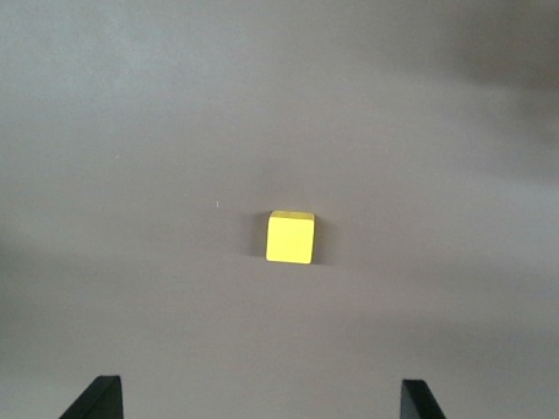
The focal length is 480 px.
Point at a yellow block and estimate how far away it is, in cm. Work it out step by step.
Location: (289, 232)
Opposite edges: (288, 261), (292, 212)
Size in pixels = √((292 - 288)² + (261 - 212)²) = 49 px
Physical size ≈ 5.4 cm
Distance = focal length × physical size / size in pixels = 480 × 5.4 / 49 = 52.9 cm
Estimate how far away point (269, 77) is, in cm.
54.0
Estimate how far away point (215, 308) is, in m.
0.591
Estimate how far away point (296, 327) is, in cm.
59.1
